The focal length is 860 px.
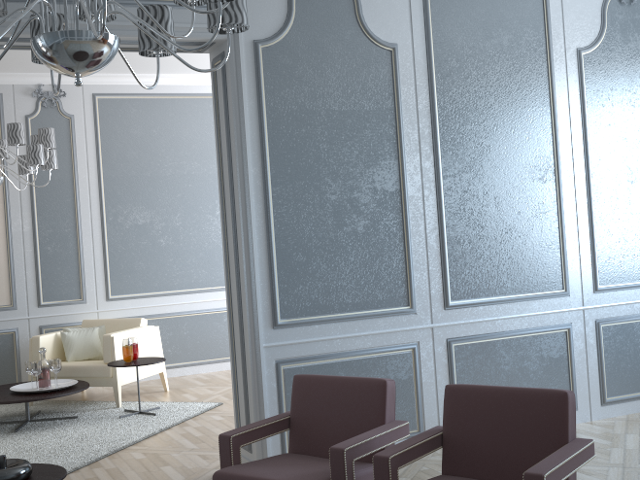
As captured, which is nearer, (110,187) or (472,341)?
(472,341)

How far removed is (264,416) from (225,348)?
3.79m

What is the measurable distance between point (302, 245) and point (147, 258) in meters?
3.64

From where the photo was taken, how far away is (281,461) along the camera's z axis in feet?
10.7

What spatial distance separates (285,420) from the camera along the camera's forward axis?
3479 mm

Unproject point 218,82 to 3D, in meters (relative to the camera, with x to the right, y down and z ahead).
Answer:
(-0.52, -0.81, 4.40)

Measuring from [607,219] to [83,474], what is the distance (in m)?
3.34

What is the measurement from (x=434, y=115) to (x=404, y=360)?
1.33 metres

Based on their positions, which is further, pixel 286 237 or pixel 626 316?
pixel 626 316

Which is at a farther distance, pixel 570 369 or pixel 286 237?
pixel 570 369

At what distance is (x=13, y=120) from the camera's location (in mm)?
7238

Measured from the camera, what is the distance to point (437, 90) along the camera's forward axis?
4724 mm

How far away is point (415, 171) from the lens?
465 cm

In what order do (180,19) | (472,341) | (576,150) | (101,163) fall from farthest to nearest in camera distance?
(101,163) > (576,150) > (472,341) > (180,19)

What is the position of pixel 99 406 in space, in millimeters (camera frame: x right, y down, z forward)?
(-1672, 1263, 6462)

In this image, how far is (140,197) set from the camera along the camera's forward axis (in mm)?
7685

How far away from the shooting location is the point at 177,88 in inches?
309

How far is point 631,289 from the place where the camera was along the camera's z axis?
5258 millimetres

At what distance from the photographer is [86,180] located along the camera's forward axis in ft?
24.6

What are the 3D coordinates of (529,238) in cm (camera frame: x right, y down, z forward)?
(119, -1, 496)

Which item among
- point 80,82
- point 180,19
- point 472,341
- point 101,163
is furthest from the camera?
point 101,163

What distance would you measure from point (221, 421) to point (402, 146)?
2311mm

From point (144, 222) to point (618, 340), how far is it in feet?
13.9
